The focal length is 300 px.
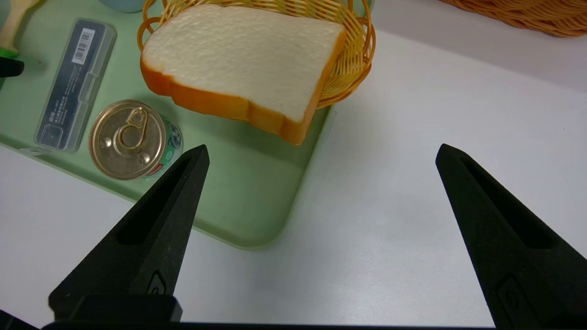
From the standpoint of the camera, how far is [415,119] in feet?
0.845

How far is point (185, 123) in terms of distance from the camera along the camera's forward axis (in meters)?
0.274

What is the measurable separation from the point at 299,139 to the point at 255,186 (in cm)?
9.3

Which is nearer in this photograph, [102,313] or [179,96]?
[102,313]

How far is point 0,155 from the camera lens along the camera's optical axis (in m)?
0.289

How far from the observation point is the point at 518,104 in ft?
0.824

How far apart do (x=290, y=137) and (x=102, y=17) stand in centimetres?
25.3

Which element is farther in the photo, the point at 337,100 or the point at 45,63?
the point at 45,63

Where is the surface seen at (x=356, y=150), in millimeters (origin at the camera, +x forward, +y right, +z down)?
(259, 53, -14)

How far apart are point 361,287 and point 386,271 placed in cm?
2.4

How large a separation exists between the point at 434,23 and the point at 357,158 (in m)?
0.142

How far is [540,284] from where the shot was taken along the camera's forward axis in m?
0.064

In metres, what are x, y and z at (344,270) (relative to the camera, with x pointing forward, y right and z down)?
(0.250, 0.041, 0.087)

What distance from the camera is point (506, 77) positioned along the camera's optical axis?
254 millimetres

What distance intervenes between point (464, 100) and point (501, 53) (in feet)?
0.176

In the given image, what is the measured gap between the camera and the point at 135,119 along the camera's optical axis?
0.791 ft

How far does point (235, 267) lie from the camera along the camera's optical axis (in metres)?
0.258

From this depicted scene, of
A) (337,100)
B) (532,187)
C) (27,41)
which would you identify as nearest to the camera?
(337,100)

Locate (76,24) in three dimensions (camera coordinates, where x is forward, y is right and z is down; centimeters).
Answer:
(27.8, -20.6, -13.4)

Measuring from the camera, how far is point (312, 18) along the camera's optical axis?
9.35 inches

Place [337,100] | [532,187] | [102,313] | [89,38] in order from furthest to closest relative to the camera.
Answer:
[89,38] → [532,187] → [337,100] → [102,313]

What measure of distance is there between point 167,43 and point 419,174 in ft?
0.728

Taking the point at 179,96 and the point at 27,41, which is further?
the point at 27,41
